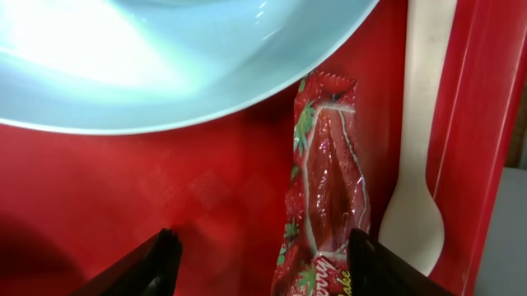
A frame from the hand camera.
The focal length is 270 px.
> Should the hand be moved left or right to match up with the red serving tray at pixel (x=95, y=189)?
Left.
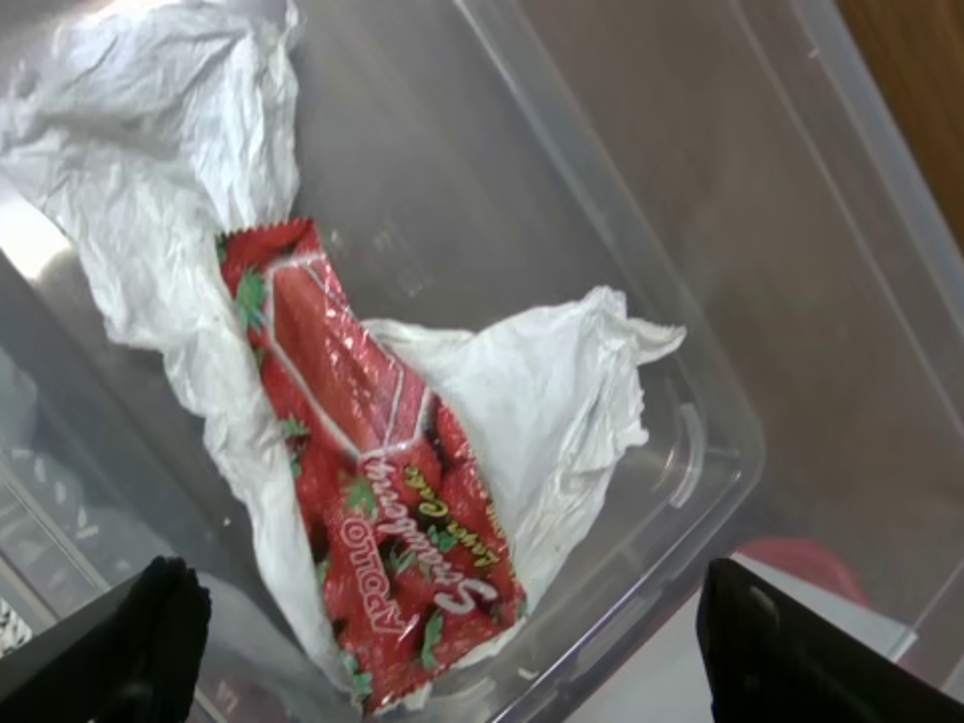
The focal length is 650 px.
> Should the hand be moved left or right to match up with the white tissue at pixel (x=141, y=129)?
Left.
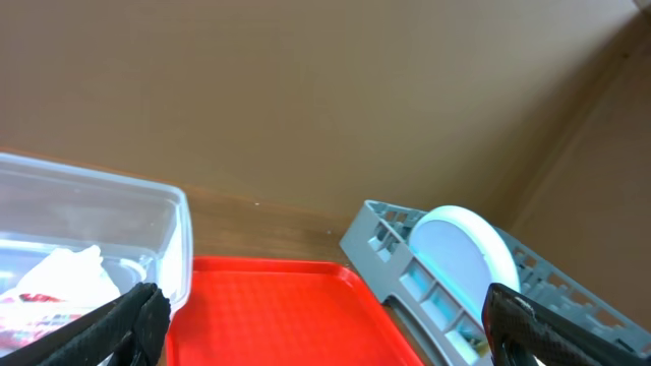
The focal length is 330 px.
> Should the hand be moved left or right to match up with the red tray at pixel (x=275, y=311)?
Left.
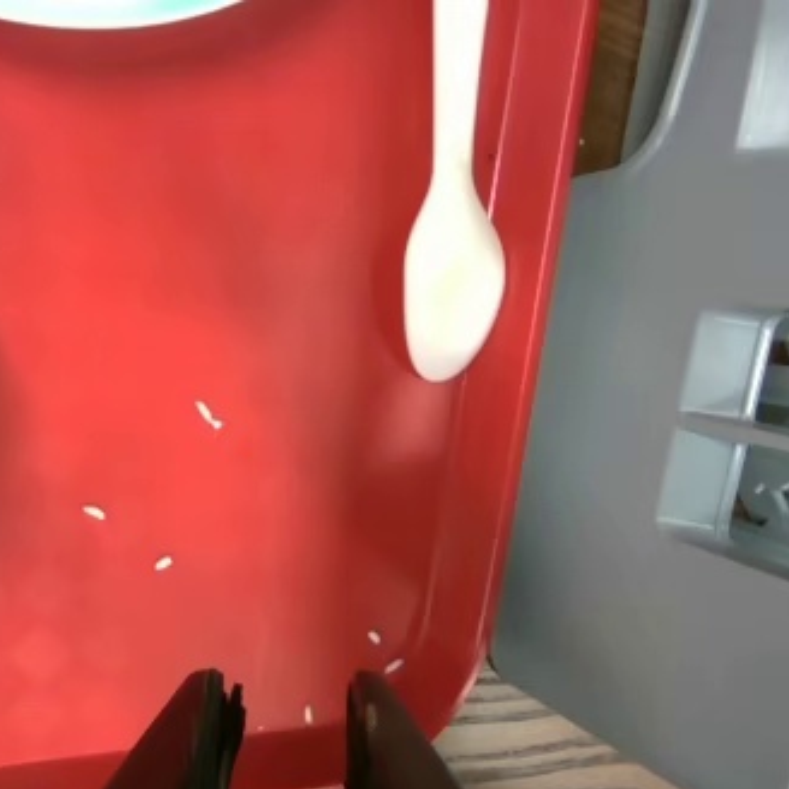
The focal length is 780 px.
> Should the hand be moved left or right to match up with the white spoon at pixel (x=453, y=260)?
Right.
